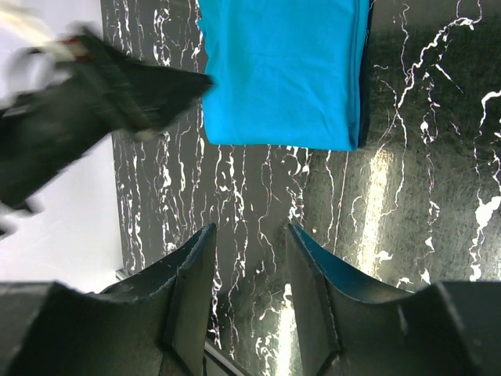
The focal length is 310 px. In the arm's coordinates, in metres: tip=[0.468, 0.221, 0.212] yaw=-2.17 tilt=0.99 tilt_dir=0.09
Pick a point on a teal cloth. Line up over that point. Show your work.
Teal cloth: pixel (284, 62)
Going straight down, the gripper lands at: (396, 185)
Offset right in the picture ~ -0.115 m
Offset up in the picture ~ 0.125 m
Picture right, in the arm's axes = (cos(yaw), sin(yaw)) = (cos(-2.17), sin(-2.17)) = (-0.564, -0.826)
Picture up, in the arm's axes = (-sin(yaw), cos(yaw)) = (0.826, -0.564)
Move = offset right * picture right + offset up * picture up = -0.115 * (-0.564, -0.826) + 0.125 * (0.826, -0.564) = (0.168, 0.024) m
Target = tip + move = (0.468, 0.221) + (0.168, 0.024) = (0.636, 0.245) m
Length of the move = sqrt(0.168**2 + 0.024**2) = 0.170 m
Lined up before the move (within 0.02 m)? 0.170 >= 0.02, so no
